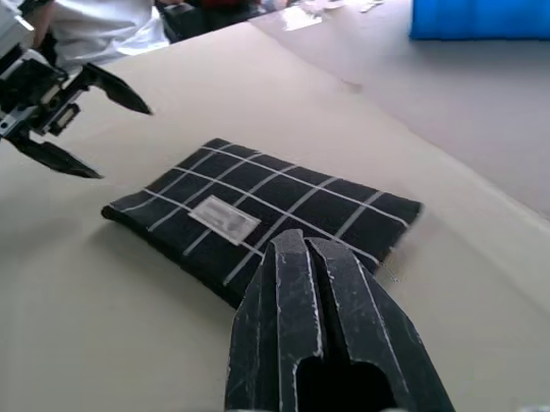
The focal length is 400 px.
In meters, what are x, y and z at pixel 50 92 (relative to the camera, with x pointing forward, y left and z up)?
(0.315, 0.179, 0.091)

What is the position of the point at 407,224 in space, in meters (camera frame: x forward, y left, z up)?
(0.228, -0.075, -0.010)

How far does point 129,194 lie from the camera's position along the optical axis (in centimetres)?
33.8

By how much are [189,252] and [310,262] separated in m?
0.187

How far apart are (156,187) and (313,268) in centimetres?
26.7

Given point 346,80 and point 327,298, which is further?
point 346,80

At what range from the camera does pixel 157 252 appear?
0.274 meters

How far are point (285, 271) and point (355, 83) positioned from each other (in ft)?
1.381

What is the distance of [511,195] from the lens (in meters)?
0.257

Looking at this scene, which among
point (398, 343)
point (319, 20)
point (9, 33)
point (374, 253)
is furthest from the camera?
point (319, 20)

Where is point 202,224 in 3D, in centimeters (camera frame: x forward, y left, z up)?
(27.0, 4.9, -1.2)

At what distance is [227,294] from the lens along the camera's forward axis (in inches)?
8.83

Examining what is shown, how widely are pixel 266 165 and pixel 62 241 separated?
0.558 feet

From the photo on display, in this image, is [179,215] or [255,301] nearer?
[255,301]

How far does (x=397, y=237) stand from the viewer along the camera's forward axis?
0.221 m

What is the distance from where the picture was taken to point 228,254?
0.242 meters

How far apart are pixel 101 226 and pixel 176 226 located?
8.0cm

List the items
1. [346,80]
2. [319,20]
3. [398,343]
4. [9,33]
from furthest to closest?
[319,20] > [346,80] > [9,33] > [398,343]

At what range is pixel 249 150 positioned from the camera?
34.2cm

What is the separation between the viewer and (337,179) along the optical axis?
0.278 meters

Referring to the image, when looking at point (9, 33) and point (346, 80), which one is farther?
point (346, 80)

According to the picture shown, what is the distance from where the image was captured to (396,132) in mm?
351

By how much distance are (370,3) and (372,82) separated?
319mm
